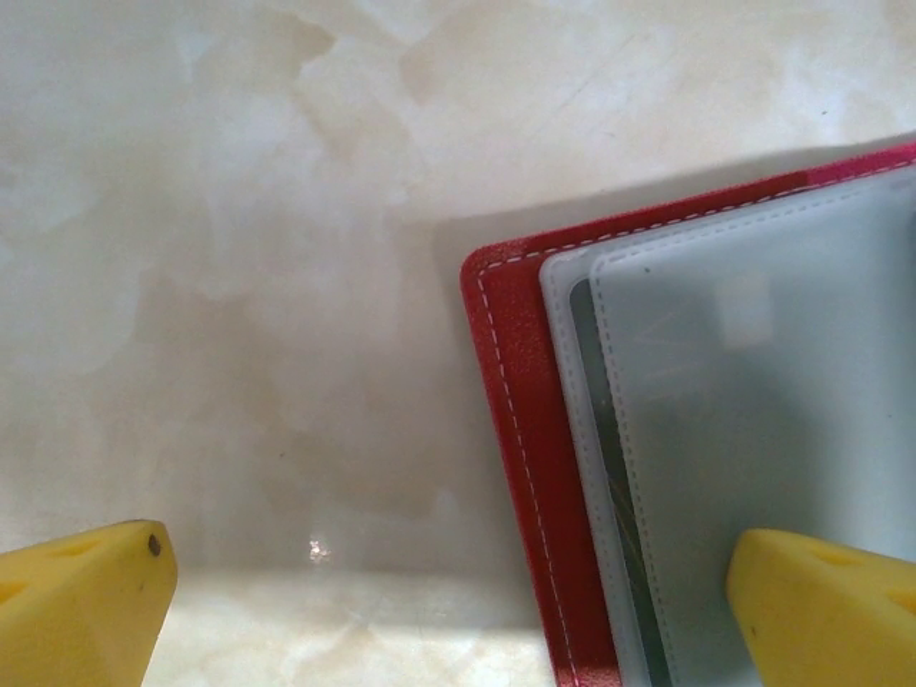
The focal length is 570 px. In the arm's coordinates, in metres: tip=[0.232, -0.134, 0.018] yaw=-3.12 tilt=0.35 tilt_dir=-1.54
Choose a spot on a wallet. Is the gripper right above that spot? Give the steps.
Wallet: at (697, 368)
Where the gripper would land: (453, 529)
Gap right in the image ~ 0.038 m
Gap up in the image ~ 0.032 m
Image right, in the arm's axes = (cos(yaw), sin(yaw)) = (cos(-3.12), sin(-3.12)) = (-1.000, -0.022)
Image up, in the arm's axes = (-sin(yaw), cos(yaw)) = (0.022, -1.000)
Move = gap right * image right + gap up * image up = 0.038 * (-1.000, -0.022) + 0.032 * (0.022, -1.000) = (-0.037, -0.033) m
Goal = tip + move = (0.232, -0.134) + (-0.037, -0.033) = (0.195, -0.167) m
Distance to move = sqrt((-0.037)**2 + (-0.033)**2) = 0.050 m
Lined up (within 0.02 m)? 0.050 >= 0.02, so no
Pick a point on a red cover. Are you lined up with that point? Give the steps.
Red cover: at (501, 286)
Where the gripper would land: (453, 529)
Gap right in the image ~ 0.007 m
Gap up in the image ~ 0.044 m
Image right, in the arm's axes = (cos(yaw), sin(yaw)) = (cos(-3.12), sin(-3.12)) = (-1.000, -0.022)
Image up, in the arm's axes = (-sin(yaw), cos(yaw)) = (0.022, -1.000)
Move = gap right * image right + gap up * image up = 0.007 * (-1.000, -0.022) + 0.044 * (0.022, -1.000) = (-0.006, -0.044) m
Goal = tip + move = (0.232, -0.134) + (-0.006, -0.044) = (0.226, -0.178) m
Distance to move = sqrt((-0.006)**2 + (-0.044)**2) = 0.044 m
Lined up (within 0.02 m)? 0.044 >= 0.02, so no
